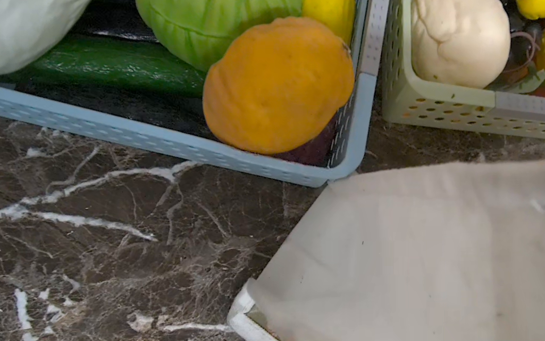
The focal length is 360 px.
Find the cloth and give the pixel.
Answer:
[428, 287]

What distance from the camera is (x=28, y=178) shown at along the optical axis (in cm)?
30.0

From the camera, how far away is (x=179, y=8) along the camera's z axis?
0.706 ft

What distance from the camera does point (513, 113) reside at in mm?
225

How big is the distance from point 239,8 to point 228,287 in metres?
0.177

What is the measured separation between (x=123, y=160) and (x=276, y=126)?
0.152m

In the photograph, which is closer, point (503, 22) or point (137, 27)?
point (503, 22)

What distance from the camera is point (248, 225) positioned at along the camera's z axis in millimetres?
289

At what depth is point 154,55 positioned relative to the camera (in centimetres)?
26.7

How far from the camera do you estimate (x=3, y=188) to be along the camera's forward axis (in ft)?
0.981

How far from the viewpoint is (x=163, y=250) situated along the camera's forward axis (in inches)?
11.26

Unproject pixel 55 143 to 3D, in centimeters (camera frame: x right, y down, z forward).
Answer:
(-15.1, -1.5, 30.6)

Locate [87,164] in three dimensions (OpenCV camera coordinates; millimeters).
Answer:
(-130, -1, 302)

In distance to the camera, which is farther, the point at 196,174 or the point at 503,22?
the point at 196,174

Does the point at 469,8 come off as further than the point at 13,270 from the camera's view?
No

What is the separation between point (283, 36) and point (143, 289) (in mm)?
195

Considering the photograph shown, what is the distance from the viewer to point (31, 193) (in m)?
0.298

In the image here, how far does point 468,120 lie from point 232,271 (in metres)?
0.215
